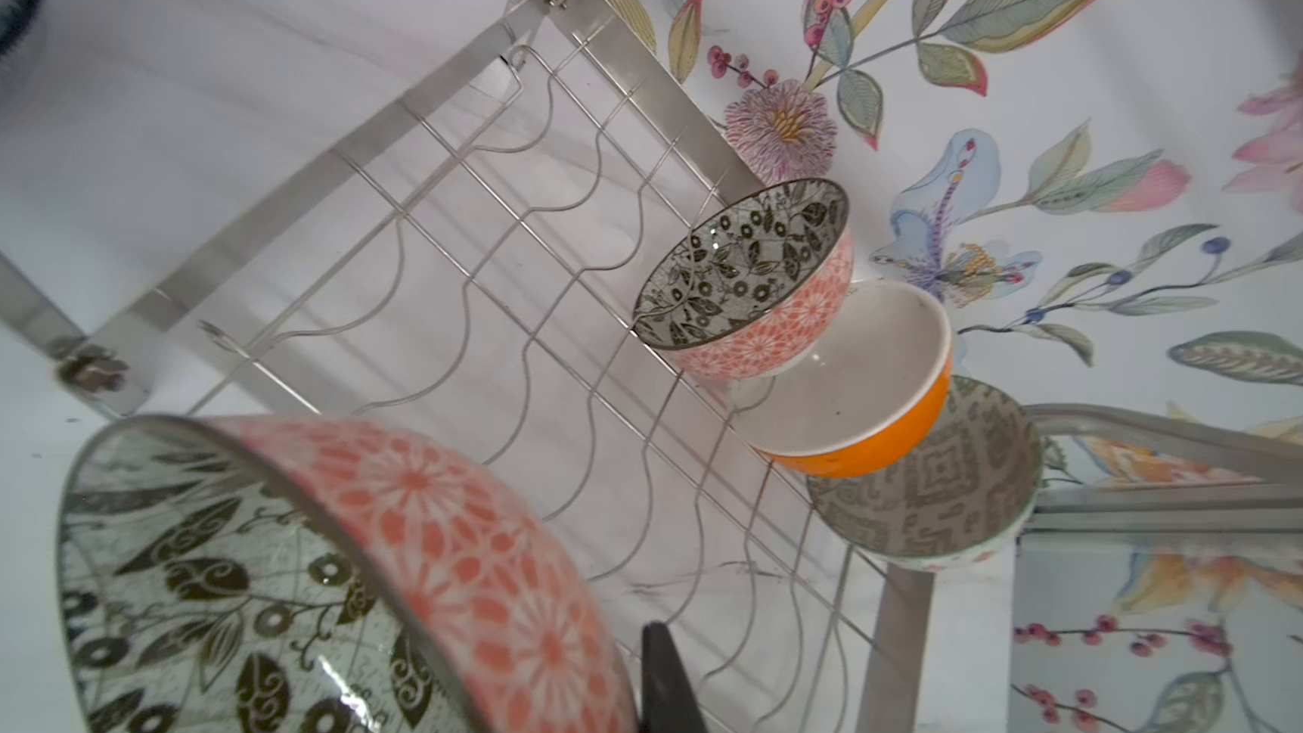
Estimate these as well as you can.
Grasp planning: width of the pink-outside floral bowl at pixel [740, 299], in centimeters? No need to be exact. Somewhere near 12 centimeters.
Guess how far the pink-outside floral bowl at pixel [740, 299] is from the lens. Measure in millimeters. It's about 301 millimeters away.
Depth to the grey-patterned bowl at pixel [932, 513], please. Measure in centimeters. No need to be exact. Maybe 30 centimeters.
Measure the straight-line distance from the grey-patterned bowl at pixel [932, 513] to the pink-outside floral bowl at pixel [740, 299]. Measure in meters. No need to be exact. Somewhere around 0.17 meters.
